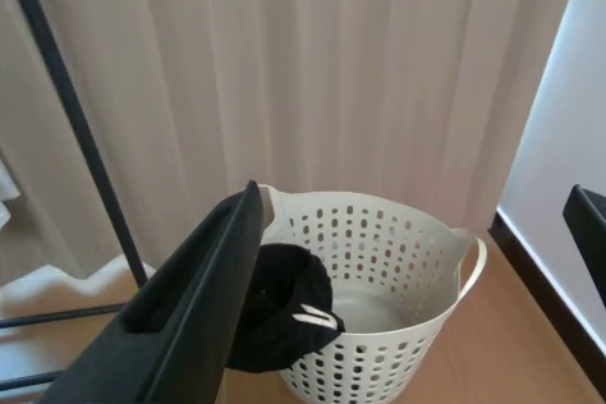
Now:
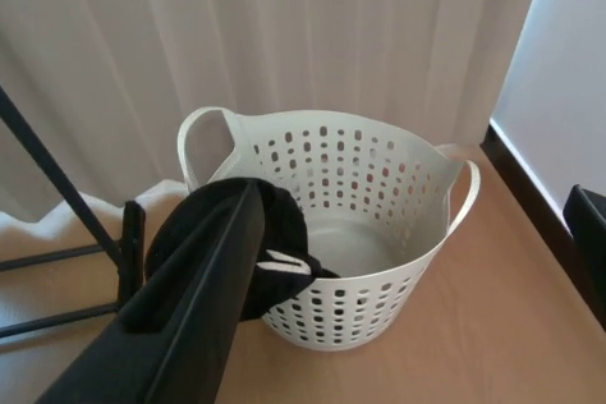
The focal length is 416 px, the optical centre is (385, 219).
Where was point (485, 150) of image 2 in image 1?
[492, 235]
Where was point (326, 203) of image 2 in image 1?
[347, 275]
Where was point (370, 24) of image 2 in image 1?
[394, 123]
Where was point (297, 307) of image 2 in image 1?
[320, 363]
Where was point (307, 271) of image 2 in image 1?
[334, 326]
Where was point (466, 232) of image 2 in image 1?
[474, 306]
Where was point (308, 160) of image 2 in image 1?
[334, 234]
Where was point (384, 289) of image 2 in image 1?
[400, 348]
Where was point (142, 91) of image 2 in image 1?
[197, 170]
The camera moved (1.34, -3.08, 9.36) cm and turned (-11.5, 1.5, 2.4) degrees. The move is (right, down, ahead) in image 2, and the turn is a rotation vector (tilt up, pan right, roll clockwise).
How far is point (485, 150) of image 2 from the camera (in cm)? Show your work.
In image 1: (492, 235)
Lens distortion: small
Corrected for the turn = (492, 235) rotated by (11.5, -1.5, -2.4) degrees = (481, 147)
Disparity in x = 481 - 485 = -4 px, too small to triangulate
Estimated depth: about 125.1 cm
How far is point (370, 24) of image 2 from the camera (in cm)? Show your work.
In image 1: (394, 123)
Lens distortion: small
Corrected for the turn = (394, 123) rotated by (11.5, -1.5, -2.4) degrees = (377, 29)
Disparity in x = 377 - 370 = 7 px, too small to triangulate
Estimated depth: about 85.2 cm
